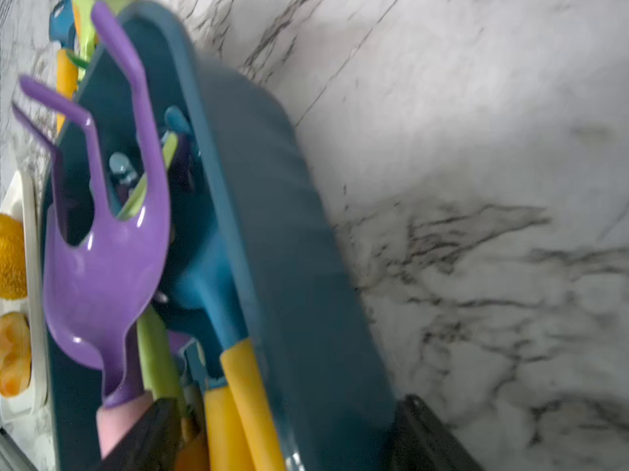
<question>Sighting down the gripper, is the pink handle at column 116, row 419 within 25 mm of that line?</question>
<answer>no</answer>
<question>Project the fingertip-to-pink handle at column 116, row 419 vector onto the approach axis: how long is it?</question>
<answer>I'd say 9 mm.</answer>
